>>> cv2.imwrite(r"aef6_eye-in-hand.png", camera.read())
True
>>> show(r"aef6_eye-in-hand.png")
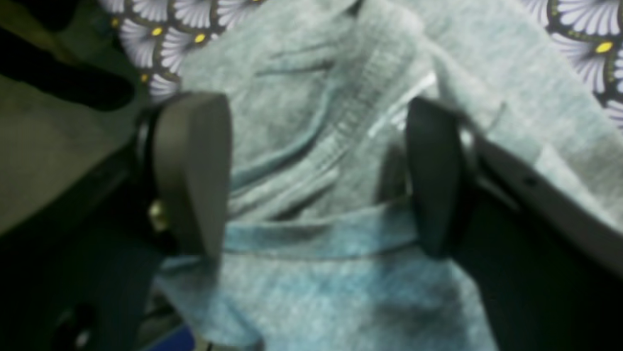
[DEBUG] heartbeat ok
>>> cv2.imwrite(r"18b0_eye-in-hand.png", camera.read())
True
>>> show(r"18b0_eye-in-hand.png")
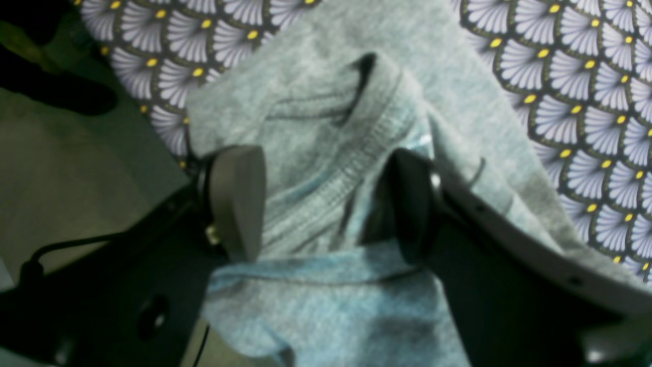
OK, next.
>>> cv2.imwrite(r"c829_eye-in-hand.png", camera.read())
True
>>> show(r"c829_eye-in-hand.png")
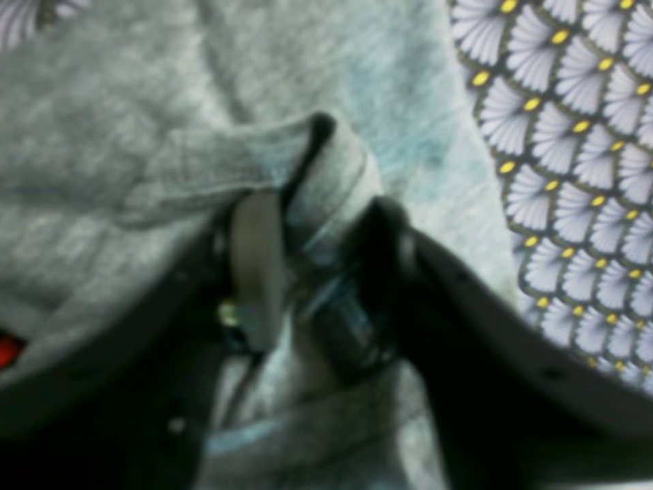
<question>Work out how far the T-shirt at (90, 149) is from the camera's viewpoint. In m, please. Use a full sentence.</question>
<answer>The distance between the lens and the T-shirt at (90, 149) is 0.08m.</answer>
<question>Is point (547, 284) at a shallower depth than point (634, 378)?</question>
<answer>yes</answer>
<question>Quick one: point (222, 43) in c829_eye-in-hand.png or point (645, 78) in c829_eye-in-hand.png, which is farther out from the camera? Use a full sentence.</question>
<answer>As for point (645, 78) in c829_eye-in-hand.png and point (222, 43) in c829_eye-in-hand.png, the farther away is point (645, 78) in c829_eye-in-hand.png.</answer>
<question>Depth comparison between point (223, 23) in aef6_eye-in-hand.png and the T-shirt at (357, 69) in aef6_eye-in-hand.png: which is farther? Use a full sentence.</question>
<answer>Between the T-shirt at (357, 69) in aef6_eye-in-hand.png and point (223, 23) in aef6_eye-in-hand.png, the one that lies farther from the camera is point (223, 23) in aef6_eye-in-hand.png.</answer>
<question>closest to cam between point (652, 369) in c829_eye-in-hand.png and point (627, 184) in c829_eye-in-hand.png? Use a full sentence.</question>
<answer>Of the two, point (652, 369) in c829_eye-in-hand.png and point (627, 184) in c829_eye-in-hand.png, the one nearest the camera is point (627, 184) in c829_eye-in-hand.png.</answer>
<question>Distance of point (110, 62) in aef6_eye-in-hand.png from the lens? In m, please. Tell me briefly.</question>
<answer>Point (110, 62) in aef6_eye-in-hand.png is at a depth of 1.05m.</answer>
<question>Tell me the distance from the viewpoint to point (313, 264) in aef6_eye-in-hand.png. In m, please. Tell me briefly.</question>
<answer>Measured from the camera, point (313, 264) in aef6_eye-in-hand.png is 0.14m away.</answer>
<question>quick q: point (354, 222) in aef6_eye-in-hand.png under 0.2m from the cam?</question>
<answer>yes</answer>
